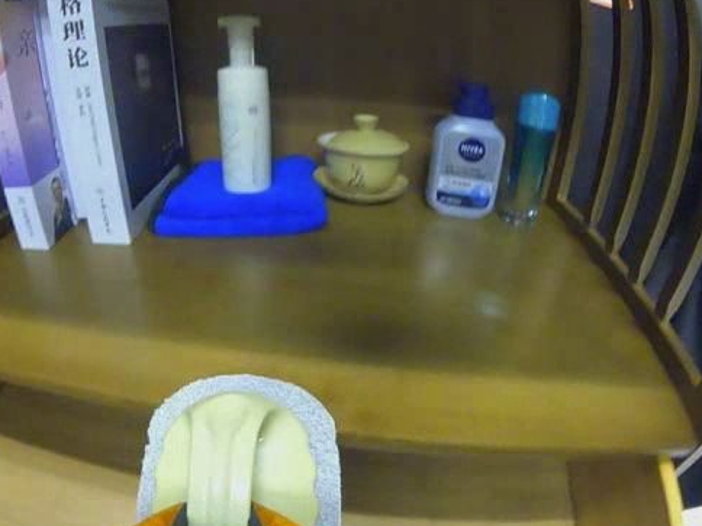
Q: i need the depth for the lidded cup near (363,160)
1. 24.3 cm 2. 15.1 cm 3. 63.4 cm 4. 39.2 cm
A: 4. 39.2 cm
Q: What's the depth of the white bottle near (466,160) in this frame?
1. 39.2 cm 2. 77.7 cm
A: 1. 39.2 cm
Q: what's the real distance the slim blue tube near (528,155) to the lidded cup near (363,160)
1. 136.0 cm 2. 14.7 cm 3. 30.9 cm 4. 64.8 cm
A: 2. 14.7 cm
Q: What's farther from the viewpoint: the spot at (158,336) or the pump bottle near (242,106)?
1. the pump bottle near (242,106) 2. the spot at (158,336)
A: 1. the pump bottle near (242,106)
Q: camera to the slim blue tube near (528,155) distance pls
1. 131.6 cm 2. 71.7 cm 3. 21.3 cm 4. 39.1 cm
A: 4. 39.1 cm
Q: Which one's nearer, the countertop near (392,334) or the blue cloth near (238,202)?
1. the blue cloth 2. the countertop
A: 2. the countertop
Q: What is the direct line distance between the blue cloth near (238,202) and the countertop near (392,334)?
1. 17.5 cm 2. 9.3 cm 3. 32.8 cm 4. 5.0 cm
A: 1. 17.5 cm
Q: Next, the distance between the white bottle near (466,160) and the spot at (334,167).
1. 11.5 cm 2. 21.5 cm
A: 1. 11.5 cm
